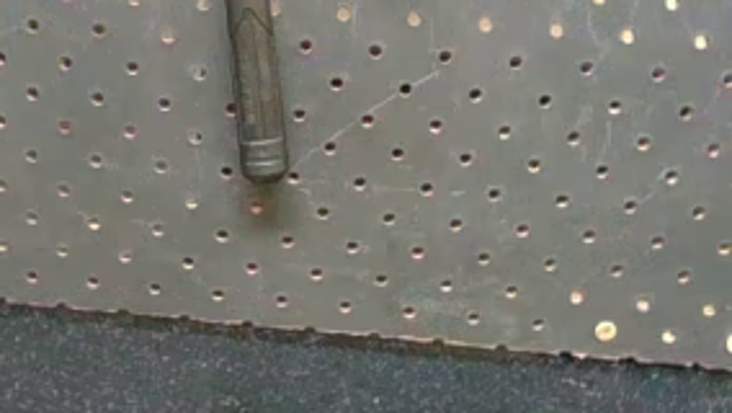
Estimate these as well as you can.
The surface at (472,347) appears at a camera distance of 356 millimeters.
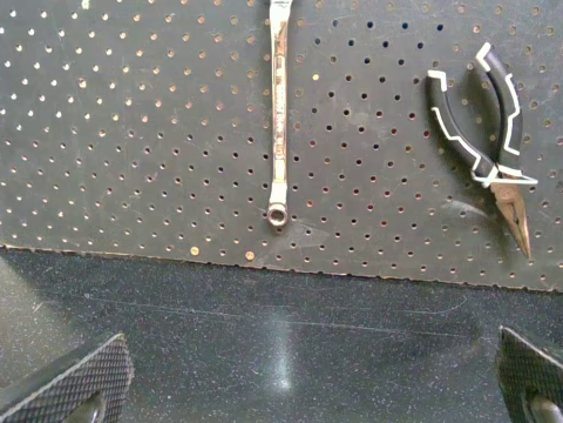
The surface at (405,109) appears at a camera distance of 295 millimeters.
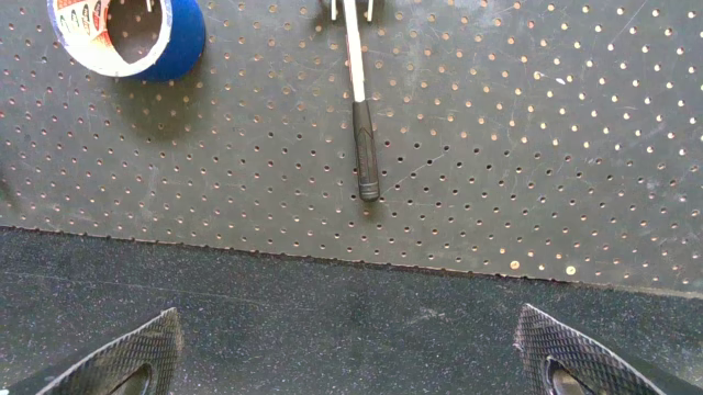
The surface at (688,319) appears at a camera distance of 307 millimeters.
